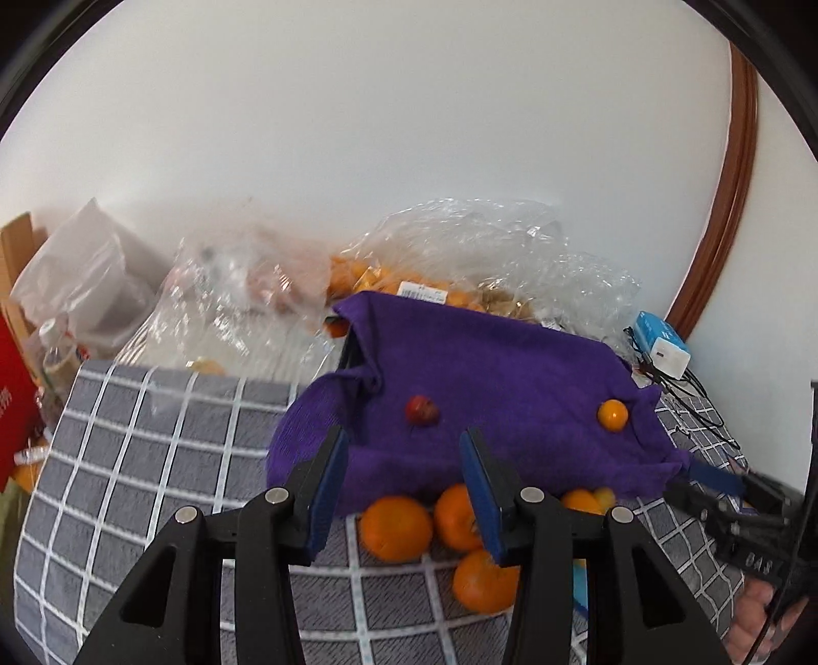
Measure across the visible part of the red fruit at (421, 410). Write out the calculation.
Real size ≈ 2.5 cm
Opposite edges: (405, 410), (438, 410)
Size in the image = 438 - 405 = 33 px
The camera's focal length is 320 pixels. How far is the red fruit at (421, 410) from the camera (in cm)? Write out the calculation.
Depth = focal length × real size / size in the image = 320 × 2.5 / 33 = 24.2 cm
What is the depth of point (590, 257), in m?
0.402
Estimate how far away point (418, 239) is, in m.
0.383
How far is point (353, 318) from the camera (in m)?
0.282
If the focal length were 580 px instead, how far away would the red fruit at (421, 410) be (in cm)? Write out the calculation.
Depth = focal length × real size / size in the image = 580 × 2.5 / 33 = 43.9 cm
